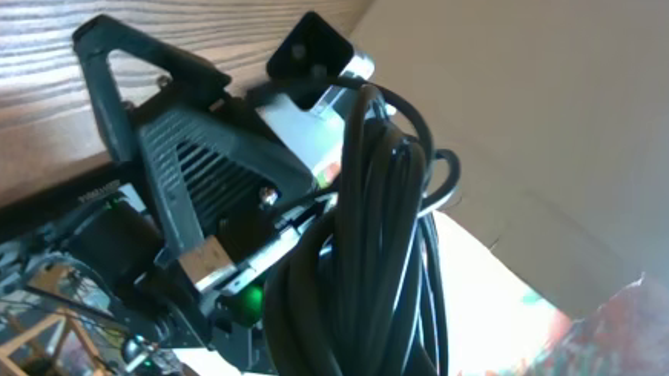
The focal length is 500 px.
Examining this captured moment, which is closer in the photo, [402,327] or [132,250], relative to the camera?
[402,327]

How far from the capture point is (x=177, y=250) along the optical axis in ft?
0.674

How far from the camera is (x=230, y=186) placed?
0.677 ft

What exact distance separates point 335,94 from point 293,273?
17.1 centimetres

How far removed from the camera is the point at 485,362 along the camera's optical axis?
277.9cm

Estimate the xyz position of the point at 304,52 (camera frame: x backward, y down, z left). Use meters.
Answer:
(-0.250, -0.068, 0.015)

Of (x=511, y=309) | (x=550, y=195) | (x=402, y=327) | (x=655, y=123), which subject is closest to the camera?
(x=402, y=327)

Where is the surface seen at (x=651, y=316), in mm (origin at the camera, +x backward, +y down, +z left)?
(-2352, 632, -1553)

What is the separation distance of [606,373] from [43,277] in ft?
9.313

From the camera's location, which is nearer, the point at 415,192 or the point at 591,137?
the point at 415,192

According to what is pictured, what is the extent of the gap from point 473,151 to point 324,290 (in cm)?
80.6

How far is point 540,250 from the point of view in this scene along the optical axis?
872 millimetres

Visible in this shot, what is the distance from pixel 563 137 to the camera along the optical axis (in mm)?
783

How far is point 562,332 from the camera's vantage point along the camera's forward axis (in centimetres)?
254.3

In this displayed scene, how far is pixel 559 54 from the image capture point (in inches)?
29.09

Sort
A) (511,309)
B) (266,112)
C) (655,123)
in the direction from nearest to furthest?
(266,112)
(655,123)
(511,309)

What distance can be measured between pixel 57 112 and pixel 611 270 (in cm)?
85.6

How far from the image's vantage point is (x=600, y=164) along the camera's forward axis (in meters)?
0.779

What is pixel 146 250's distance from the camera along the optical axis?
0.414m

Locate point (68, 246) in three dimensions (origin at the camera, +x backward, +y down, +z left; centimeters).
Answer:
(-41.4, 4.7, 21.4)

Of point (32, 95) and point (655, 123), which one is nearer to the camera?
point (32, 95)

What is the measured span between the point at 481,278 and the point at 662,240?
1872mm

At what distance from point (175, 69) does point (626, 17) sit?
0.713 metres
